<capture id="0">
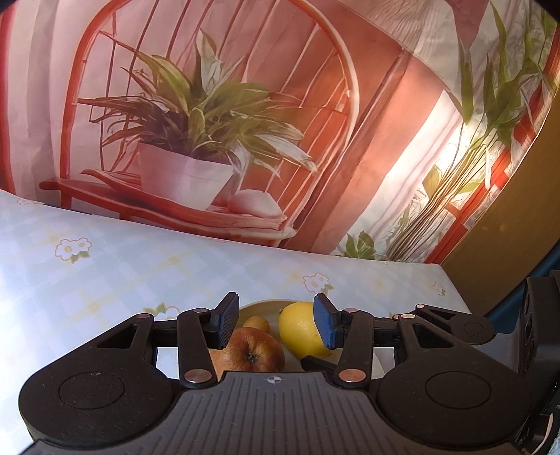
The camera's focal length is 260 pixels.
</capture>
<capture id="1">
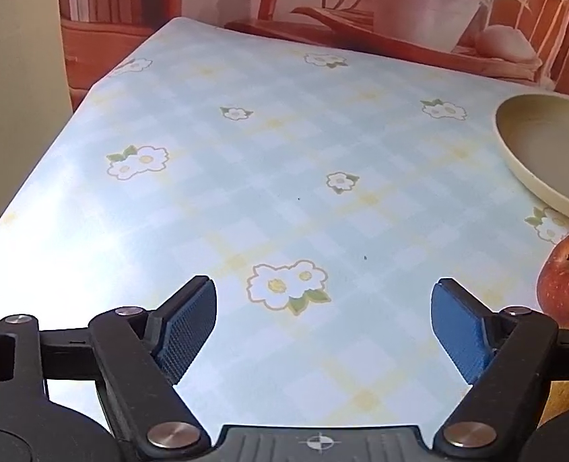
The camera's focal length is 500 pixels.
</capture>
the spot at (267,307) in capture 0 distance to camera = 250mm
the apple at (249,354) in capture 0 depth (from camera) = 171mm
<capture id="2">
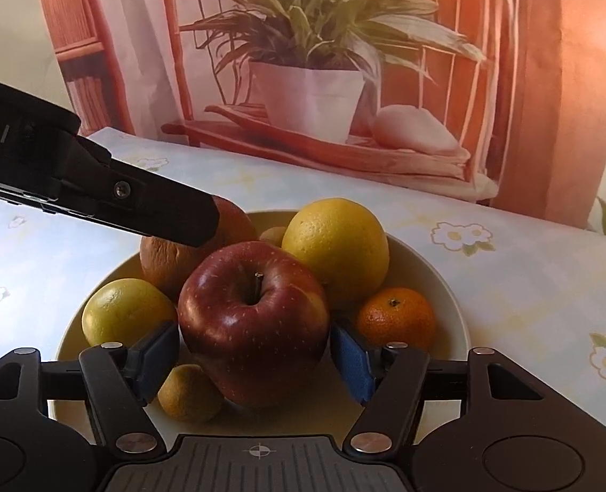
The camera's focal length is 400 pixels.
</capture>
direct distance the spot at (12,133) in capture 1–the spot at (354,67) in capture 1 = 726mm
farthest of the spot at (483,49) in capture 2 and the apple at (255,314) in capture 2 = the spot at (483,49) in capture 2
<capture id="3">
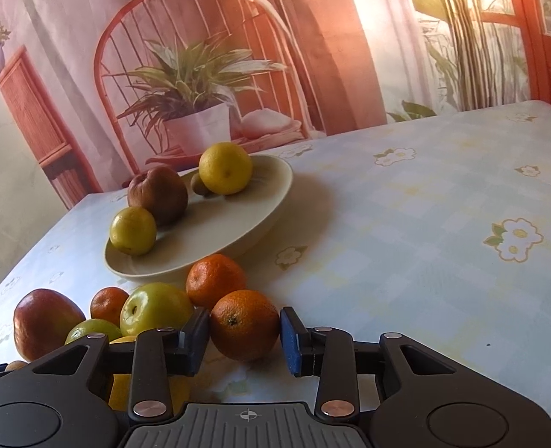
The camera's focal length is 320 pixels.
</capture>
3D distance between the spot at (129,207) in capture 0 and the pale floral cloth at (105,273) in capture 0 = 174mm
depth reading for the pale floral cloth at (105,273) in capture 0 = 227mm
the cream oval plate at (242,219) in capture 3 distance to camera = 285mm
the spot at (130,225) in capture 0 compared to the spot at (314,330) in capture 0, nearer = the spot at (314,330) in capture 0
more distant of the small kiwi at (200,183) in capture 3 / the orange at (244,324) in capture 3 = the small kiwi
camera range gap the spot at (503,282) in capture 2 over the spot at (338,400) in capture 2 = 53mm
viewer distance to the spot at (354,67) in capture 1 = 491mm
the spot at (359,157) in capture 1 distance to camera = 372mm
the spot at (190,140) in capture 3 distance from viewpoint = 578mm
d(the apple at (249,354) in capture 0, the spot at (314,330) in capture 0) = 69mm
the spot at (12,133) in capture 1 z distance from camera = 880mm
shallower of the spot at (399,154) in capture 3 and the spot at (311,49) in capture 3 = the spot at (399,154) in capture 3
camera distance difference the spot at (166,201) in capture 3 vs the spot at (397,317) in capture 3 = 149mm
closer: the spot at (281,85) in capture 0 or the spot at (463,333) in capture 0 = the spot at (463,333) in capture 0
